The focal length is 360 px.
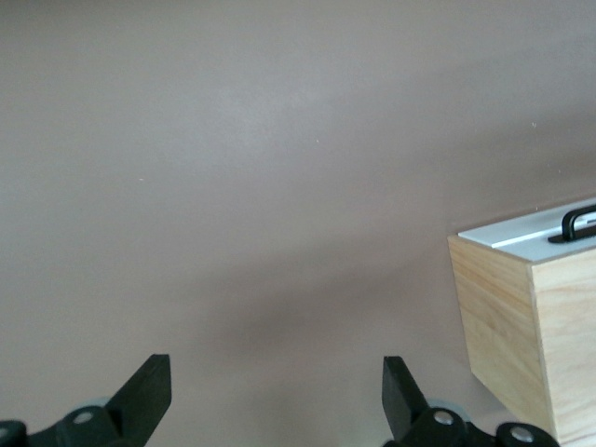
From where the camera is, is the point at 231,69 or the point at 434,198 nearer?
the point at 231,69

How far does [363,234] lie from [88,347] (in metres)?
0.479

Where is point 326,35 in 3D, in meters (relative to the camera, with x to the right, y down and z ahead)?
(0.038, -0.285, 0.533)

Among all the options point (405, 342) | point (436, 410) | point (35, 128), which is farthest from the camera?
point (405, 342)

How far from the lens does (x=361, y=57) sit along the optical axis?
542 millimetres

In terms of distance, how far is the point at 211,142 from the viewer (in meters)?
0.543

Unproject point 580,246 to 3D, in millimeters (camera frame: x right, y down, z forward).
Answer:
(332, 22, 424)

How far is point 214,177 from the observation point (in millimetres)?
552

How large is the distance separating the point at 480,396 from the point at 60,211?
76.8 cm

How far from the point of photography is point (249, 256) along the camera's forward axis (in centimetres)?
57.4

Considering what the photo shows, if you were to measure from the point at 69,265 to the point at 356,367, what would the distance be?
49.1 centimetres

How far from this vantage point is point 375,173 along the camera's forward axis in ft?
1.876

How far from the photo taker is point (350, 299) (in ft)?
1.963

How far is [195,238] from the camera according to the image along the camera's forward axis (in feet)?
1.848

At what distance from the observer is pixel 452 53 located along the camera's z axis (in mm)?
551

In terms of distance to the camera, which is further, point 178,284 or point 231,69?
point 178,284

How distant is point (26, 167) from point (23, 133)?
0.158 ft

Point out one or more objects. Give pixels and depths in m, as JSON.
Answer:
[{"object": "box", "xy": [548, 345], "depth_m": 0.410}]
